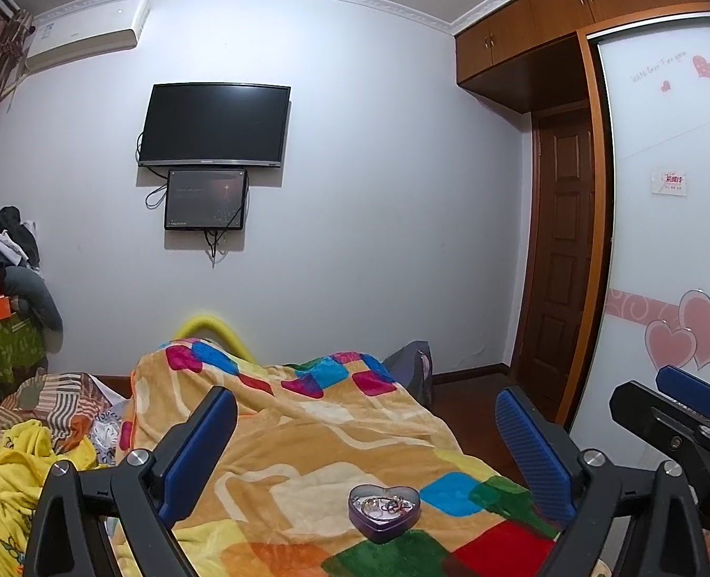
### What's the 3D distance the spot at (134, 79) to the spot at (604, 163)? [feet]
I get 7.3 ft.

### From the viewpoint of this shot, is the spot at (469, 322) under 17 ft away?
Yes

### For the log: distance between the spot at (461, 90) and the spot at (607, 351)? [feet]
About 5.9 ft.

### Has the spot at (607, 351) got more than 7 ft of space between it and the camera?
No

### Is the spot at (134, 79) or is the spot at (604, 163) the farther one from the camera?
The spot at (134, 79).

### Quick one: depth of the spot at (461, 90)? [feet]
5.8 ft from the camera.

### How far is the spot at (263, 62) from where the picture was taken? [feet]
About 4.5 ft.

